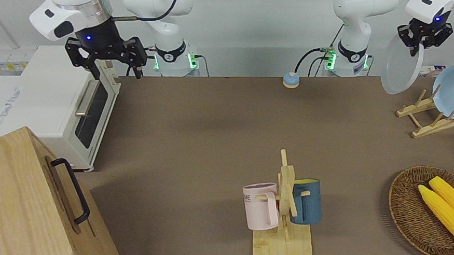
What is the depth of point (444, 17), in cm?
72.6
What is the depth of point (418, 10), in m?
0.683
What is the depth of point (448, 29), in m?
0.789
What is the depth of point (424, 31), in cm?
78.2
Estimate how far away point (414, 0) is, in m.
0.692
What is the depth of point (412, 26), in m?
0.785
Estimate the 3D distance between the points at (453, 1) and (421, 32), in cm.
11.5
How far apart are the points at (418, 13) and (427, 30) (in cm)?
13.1
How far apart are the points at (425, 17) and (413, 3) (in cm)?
4.3
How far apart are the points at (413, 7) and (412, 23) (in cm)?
11.2
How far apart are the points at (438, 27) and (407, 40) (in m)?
0.086
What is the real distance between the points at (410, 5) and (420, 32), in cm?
11.9
